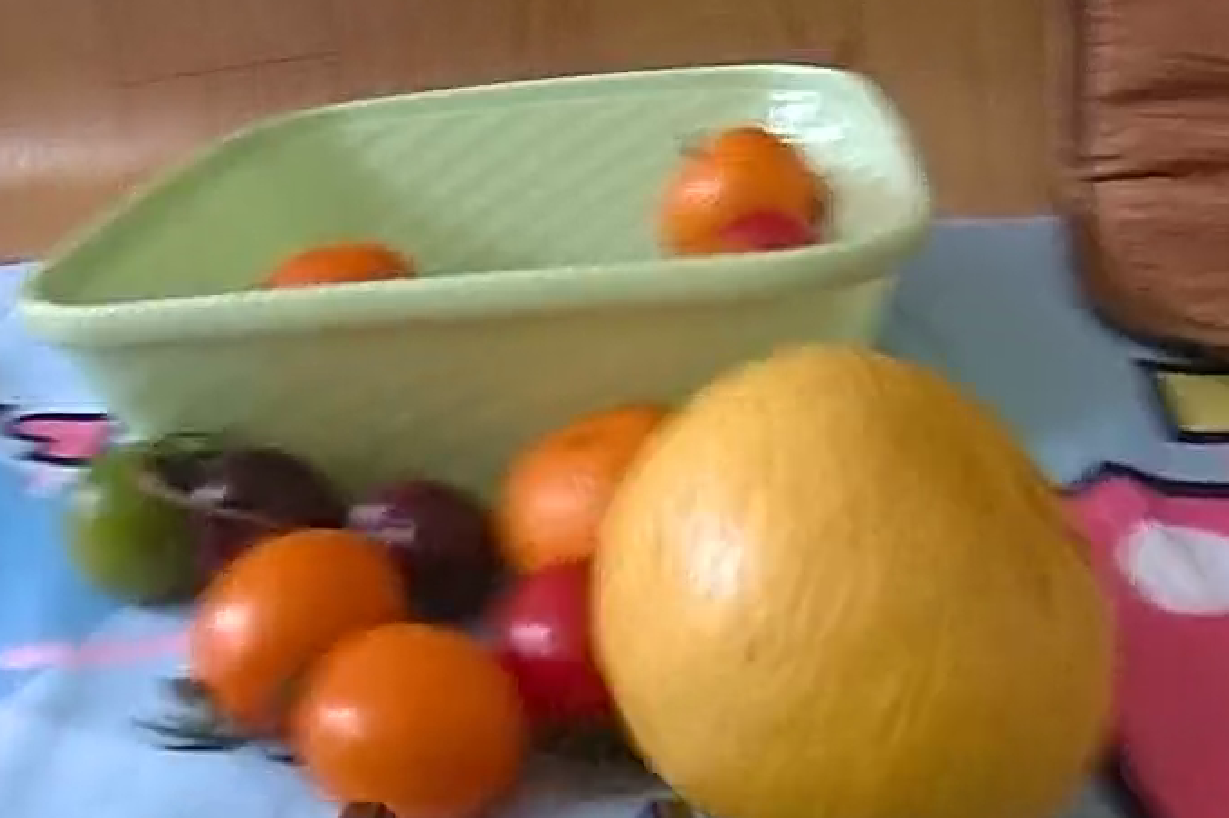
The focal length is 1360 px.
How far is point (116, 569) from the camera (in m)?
0.242
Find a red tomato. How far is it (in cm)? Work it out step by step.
Location: (545, 616)
Opposite edges: (537, 572), (565, 727)
Span in pixels = √((565 − 537)² + (727 − 572)²) = 158 px
Actual span ≈ 2.3 cm
Distance = focal length × actual span ÷ span in pixels = 1360 × 2.3 ÷ 158 = 19.8 cm
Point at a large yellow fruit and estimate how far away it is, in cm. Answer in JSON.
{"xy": [847, 607], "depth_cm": 13.5}
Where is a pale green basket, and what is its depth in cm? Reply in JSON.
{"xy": [545, 304], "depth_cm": 21.3}
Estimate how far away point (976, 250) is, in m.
0.359
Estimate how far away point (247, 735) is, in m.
0.210
